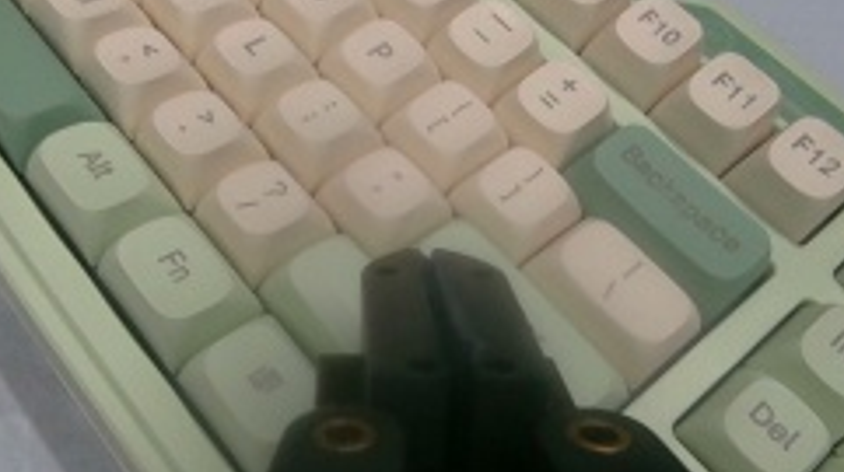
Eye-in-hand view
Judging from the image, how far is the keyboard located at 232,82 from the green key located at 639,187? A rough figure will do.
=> around 3 in
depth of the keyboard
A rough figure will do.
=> around 5 in
